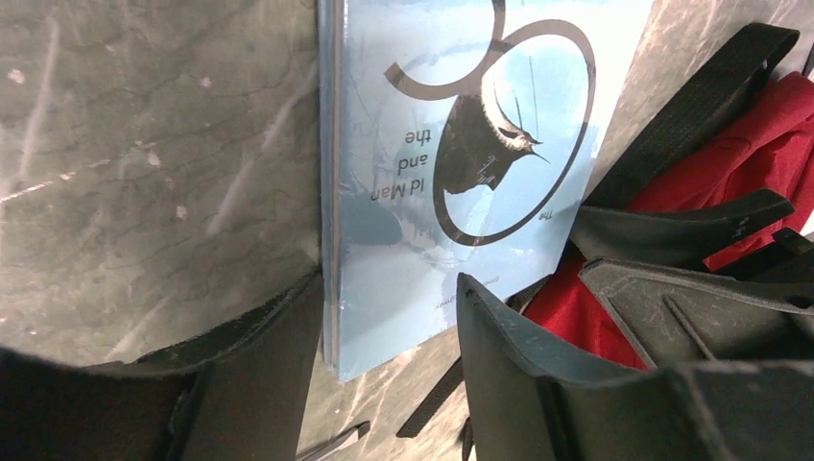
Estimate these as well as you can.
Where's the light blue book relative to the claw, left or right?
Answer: right
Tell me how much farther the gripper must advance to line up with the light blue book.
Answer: 0.043 m
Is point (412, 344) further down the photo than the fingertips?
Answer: yes
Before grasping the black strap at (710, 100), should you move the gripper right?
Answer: yes
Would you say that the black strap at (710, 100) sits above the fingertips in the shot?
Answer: yes
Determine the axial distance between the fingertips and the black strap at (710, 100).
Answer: 0.152 m
